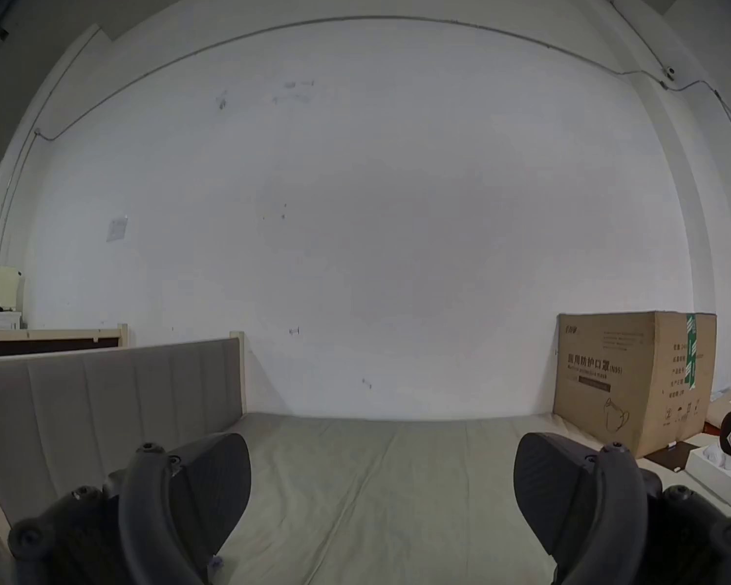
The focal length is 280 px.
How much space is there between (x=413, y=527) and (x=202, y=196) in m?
1.726

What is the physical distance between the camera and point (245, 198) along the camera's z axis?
132.2 cm

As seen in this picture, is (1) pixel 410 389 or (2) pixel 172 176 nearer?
(1) pixel 410 389

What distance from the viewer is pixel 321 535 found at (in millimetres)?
407

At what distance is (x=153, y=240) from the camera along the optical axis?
1.364 metres

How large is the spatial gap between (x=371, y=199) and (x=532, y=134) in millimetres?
1029

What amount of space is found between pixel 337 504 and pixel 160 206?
1.813m

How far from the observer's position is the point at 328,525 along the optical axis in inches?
17.42

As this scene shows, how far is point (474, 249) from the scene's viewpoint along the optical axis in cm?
119.9

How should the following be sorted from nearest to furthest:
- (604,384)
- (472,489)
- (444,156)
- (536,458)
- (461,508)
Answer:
(536,458)
(461,508)
(472,489)
(604,384)
(444,156)

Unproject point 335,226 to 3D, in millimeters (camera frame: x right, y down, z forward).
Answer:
(-137, -305, 1259)

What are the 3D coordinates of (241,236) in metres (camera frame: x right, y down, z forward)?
(-0.620, -0.287, 1.297)

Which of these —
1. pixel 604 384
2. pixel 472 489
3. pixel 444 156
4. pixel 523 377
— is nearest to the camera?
pixel 472 489

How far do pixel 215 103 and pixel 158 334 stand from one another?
5.005ft

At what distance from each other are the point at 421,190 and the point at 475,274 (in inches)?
18.48

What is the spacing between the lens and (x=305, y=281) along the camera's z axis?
4.077 feet

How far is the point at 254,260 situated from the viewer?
127.5cm

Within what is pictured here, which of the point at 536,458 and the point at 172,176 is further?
the point at 172,176

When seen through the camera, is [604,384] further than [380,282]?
No

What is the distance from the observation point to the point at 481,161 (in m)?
1.242

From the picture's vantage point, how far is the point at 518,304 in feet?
3.806

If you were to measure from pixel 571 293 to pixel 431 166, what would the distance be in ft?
3.115

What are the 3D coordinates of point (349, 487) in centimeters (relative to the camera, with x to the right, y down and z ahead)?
(-4.9, 50.3, 60.2)
